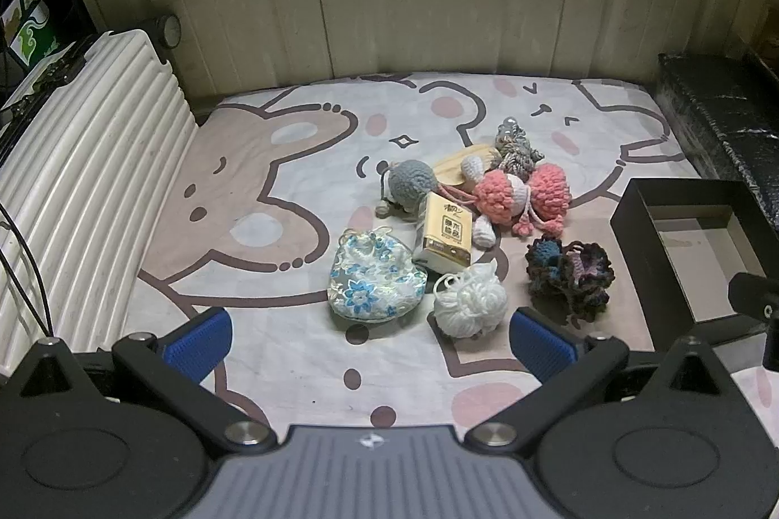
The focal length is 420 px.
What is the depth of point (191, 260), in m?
0.437
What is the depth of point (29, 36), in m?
0.407
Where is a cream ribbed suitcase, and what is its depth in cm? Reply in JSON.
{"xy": [72, 185], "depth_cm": 35.1}
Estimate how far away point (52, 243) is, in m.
0.314
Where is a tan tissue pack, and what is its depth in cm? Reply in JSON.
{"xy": [443, 233], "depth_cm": 40.0}
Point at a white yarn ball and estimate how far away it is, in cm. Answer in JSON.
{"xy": [469, 304], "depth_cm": 35.3}
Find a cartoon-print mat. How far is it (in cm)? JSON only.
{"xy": [281, 151], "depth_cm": 53.2}
